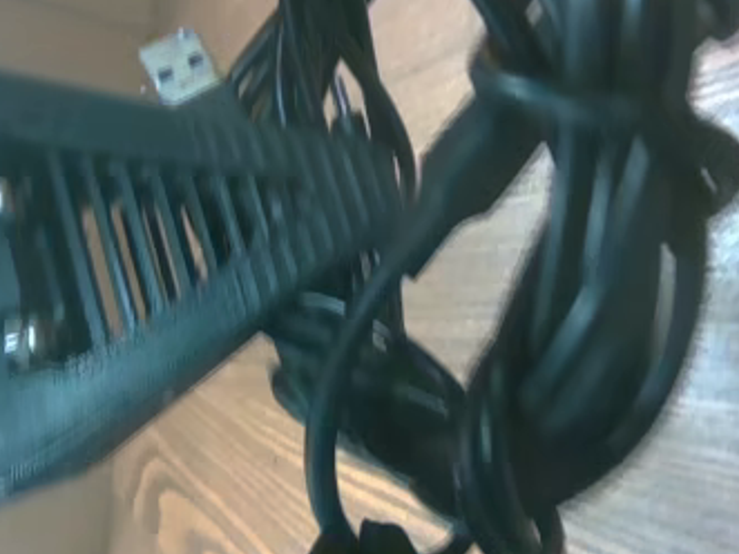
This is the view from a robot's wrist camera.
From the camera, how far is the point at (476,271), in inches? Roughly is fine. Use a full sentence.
Along the camera's viewing axis, the point at (476,271) is 11 in out.
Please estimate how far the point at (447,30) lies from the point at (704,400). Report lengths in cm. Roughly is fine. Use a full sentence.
A string stretched from the point at (447,30) to the point at (704,400) would measure 19 cm.
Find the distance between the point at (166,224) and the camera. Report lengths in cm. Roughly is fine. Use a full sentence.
Relative to the camera, the point at (166,224) sits at a depth of 11 cm.
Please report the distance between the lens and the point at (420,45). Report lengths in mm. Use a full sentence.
The point at (420,45) is at a depth of 328 mm.
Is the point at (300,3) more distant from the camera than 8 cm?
Yes.
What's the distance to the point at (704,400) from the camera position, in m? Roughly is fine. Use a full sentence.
Relative to the camera, the point at (704,400) sits at a depth of 0.19 m.
